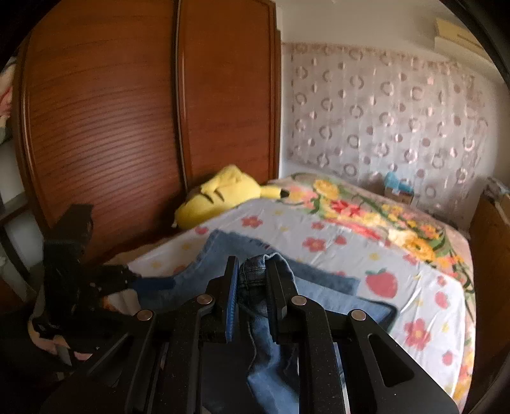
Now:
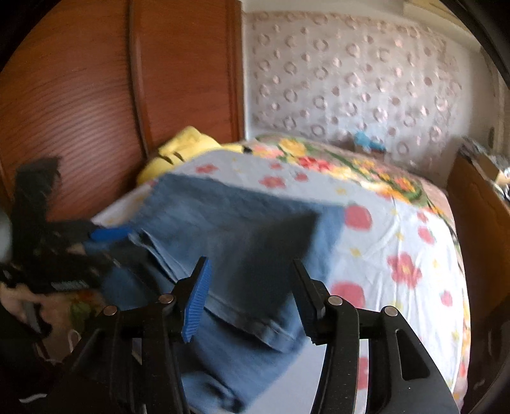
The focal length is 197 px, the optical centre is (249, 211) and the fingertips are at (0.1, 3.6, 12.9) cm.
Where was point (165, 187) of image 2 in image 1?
[217, 246]
